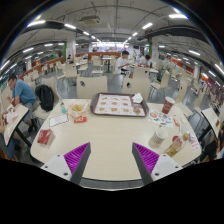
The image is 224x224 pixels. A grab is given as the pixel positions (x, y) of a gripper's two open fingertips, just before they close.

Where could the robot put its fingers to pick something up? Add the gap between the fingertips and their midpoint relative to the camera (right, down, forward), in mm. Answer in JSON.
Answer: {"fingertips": [[153, 132], [165, 141]], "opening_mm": 90, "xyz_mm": [268, 144, 432]}

